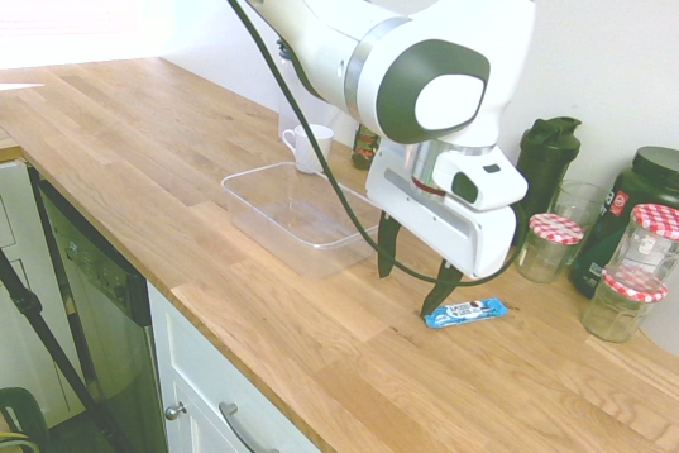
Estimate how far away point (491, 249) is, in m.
0.486
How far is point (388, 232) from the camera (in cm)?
61.9
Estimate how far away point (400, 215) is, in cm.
58.1
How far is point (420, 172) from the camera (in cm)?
50.1
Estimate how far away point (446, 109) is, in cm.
40.2
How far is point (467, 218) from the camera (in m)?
0.501
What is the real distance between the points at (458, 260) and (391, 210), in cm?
11.3
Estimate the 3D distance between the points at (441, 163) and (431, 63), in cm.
12.1
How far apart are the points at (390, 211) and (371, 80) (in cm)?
22.2
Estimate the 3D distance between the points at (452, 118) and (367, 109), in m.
0.071
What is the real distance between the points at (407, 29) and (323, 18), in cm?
9.1
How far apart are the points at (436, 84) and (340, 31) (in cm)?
10.5
